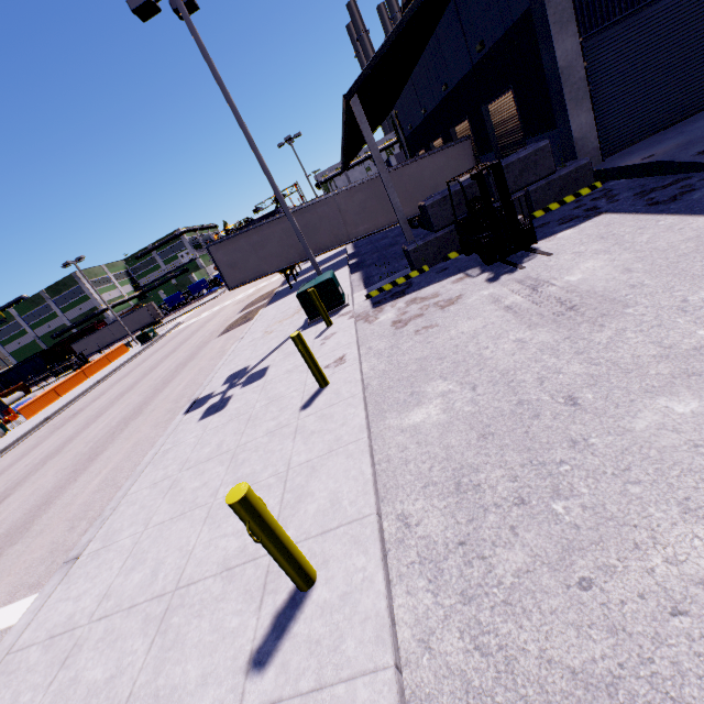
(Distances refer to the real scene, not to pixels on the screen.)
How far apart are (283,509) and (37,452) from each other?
55.2 ft

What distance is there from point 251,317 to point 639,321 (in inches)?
732

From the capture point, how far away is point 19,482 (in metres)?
12.3

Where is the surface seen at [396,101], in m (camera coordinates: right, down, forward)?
(3.52, -19.77, 27.81)

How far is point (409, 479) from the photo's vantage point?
400 centimetres

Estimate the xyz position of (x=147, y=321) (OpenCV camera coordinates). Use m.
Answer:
(-32.39, -4.80, 55.88)

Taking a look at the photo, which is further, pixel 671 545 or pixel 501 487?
pixel 501 487

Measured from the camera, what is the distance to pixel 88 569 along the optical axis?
5129mm

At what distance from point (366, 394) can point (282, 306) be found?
1198 centimetres

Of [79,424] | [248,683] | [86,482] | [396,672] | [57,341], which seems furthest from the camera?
[57,341]

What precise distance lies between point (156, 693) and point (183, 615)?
64cm

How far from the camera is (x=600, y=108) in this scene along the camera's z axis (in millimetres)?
10984

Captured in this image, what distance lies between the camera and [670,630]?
6.75 ft

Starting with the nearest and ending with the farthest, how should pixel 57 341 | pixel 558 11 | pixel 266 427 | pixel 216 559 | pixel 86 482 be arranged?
pixel 216 559, pixel 266 427, pixel 86 482, pixel 558 11, pixel 57 341

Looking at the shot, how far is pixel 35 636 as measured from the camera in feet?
14.4

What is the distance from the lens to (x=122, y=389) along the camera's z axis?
1911cm

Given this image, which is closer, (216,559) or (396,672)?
(396,672)

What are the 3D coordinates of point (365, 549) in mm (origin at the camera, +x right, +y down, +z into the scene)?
(129, 1847, 3293)

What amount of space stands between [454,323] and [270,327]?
8968 mm

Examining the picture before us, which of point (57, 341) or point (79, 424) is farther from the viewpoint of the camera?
point (57, 341)

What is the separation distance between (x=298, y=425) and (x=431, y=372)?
2.40 metres

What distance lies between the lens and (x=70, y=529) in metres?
7.16

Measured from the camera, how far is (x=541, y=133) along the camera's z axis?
12.5m
